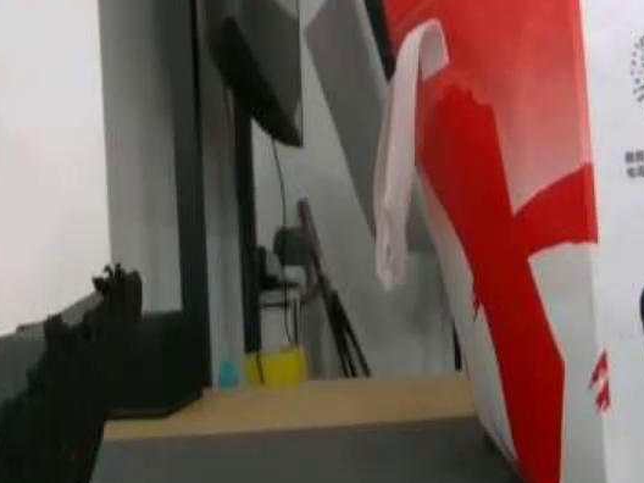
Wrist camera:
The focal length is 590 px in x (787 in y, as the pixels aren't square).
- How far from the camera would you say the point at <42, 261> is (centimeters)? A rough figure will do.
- 90 centimeters
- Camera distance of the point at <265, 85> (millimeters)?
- 1093 millimeters
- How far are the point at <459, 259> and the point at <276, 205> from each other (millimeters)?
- 2690 millimeters
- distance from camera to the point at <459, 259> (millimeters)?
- 371 millimeters
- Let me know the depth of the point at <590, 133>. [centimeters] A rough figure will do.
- 29 centimeters
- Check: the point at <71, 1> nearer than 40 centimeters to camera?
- No
